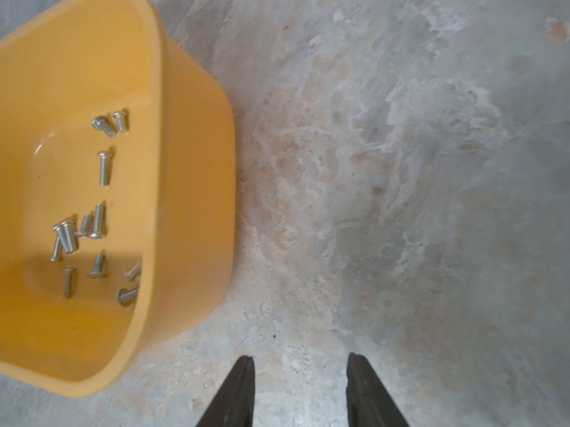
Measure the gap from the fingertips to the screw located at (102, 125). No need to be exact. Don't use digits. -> Two hundred seventeen millimetres.
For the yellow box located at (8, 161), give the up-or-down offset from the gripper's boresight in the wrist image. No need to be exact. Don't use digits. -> Up fifteen millimetres.
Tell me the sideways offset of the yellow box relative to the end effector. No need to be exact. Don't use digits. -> Left two hundred forty-nine millimetres.
